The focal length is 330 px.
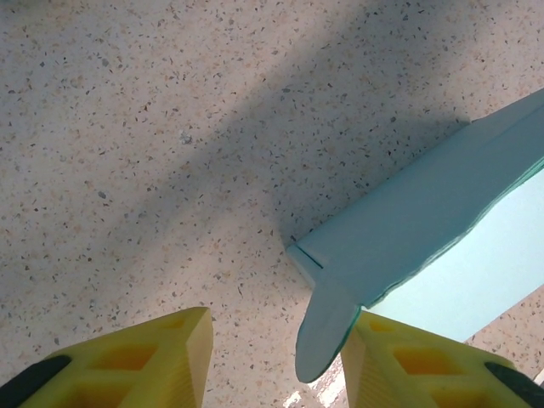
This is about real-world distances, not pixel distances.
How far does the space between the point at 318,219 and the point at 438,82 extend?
125 mm

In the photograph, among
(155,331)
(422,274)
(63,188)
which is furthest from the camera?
(63,188)

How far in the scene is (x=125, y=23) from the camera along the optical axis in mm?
213

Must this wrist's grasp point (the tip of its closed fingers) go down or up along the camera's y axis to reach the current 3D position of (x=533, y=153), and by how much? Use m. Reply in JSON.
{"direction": "up", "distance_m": 0.048}

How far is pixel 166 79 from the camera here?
0.700 ft

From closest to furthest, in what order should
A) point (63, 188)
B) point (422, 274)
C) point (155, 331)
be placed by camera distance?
1. point (155, 331)
2. point (422, 274)
3. point (63, 188)

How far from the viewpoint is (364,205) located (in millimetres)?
199

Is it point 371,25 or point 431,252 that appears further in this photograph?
point 371,25

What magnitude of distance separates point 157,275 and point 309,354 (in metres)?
0.138

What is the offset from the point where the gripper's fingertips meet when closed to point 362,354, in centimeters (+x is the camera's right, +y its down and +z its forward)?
(1.9, -0.1, -2.1)

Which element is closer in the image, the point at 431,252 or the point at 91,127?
the point at 431,252

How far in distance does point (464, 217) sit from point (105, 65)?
222 mm

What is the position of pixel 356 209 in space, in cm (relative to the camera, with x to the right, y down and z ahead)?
(5.1, 0.4, 19.9)

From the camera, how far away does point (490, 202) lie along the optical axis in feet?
0.269

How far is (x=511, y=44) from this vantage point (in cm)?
22.8

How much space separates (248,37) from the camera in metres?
0.217

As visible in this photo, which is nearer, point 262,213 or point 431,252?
point 431,252

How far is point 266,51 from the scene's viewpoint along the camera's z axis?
0.714 ft

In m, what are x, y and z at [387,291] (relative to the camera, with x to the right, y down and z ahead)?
(0.029, 0.022, 0.082)

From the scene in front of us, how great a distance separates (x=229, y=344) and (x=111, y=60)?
0.198 meters

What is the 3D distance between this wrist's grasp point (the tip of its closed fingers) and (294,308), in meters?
0.126

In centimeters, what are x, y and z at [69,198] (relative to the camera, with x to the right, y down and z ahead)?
(-12.8, -0.3, 20.8)

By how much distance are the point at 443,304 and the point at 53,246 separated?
218 mm

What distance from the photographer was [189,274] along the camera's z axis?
21.1cm

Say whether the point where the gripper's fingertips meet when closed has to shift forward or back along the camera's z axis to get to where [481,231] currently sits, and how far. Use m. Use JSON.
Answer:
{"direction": "forward", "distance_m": 0.021}

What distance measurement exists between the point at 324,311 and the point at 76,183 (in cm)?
18.1

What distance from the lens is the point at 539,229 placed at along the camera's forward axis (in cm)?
11.7
